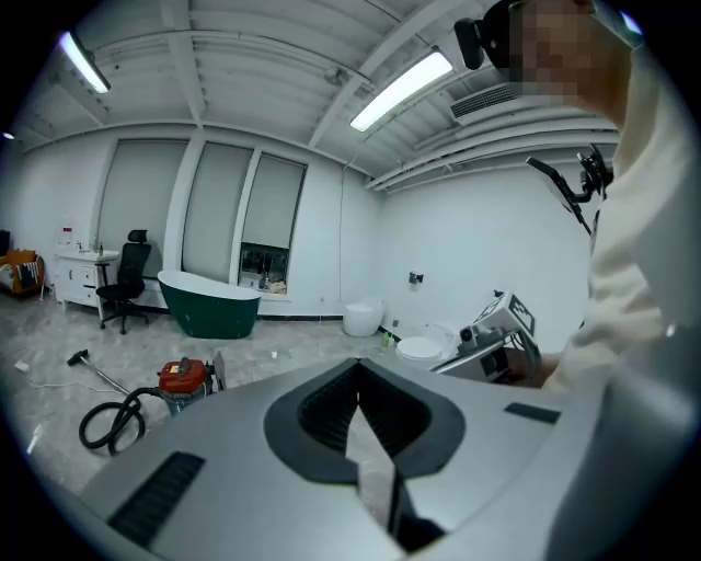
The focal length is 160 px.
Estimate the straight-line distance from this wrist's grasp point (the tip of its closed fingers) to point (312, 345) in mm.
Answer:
2084

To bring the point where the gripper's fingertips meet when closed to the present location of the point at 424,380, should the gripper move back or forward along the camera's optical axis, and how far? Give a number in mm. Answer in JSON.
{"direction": "back", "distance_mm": 31}

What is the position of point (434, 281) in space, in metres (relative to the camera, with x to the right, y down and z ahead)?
(1.036, 0.011, 2.029)

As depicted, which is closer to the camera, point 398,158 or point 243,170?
point 243,170

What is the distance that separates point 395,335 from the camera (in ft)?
7.96

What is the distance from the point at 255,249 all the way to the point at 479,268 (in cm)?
298.9

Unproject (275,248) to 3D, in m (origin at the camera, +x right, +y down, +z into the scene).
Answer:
(-1.245, -0.507, 2.449)

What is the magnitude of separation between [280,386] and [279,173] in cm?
297.8

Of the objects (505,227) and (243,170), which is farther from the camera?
(243,170)

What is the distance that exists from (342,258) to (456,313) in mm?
1926

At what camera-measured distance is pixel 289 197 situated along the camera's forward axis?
2.38 m

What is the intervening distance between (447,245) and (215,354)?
2.89 m

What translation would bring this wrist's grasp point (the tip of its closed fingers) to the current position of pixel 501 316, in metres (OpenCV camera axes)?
(0.172, -0.009, 0.052)

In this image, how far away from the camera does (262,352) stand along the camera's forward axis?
1.59m

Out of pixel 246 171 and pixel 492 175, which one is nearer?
pixel 492 175

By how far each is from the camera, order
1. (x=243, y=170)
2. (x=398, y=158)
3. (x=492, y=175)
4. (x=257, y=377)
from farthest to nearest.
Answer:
(x=398, y=158) > (x=243, y=170) > (x=492, y=175) > (x=257, y=377)

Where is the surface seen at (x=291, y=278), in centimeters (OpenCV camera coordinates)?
(-97.4, -2.1, 249.3)

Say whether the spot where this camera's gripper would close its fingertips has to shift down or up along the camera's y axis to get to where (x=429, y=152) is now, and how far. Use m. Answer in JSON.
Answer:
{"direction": "up", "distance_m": 1.617}

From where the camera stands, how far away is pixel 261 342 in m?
1.76

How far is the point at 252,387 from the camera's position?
0.231 ft

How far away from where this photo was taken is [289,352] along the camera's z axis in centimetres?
172.6

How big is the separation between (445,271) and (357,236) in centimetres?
159.3

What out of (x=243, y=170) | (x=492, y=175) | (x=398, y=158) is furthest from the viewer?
(x=398, y=158)

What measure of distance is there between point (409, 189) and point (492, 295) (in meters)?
2.05

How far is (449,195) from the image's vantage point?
1891 mm

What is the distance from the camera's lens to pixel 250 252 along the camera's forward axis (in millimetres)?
2275

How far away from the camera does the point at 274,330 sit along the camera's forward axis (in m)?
2.13
